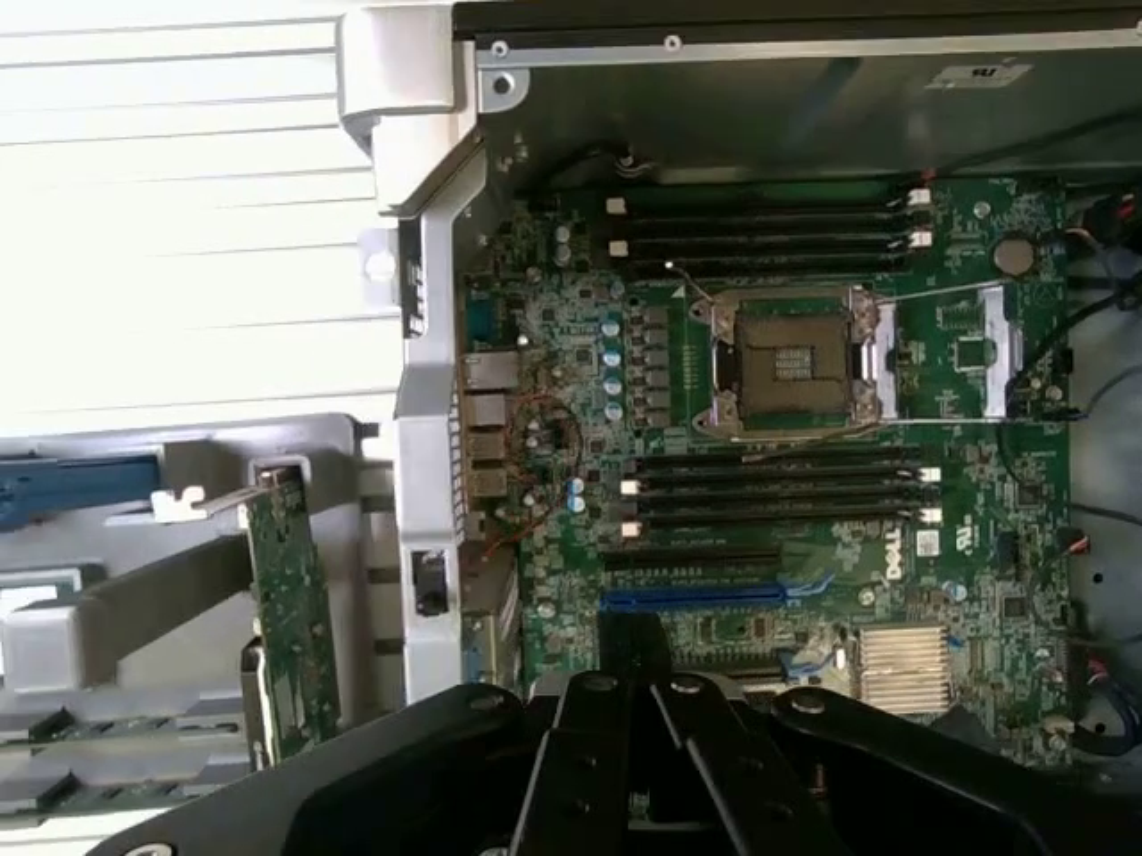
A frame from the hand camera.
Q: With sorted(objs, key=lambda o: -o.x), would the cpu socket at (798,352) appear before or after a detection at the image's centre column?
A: before
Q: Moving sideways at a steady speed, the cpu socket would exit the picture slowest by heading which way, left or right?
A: left
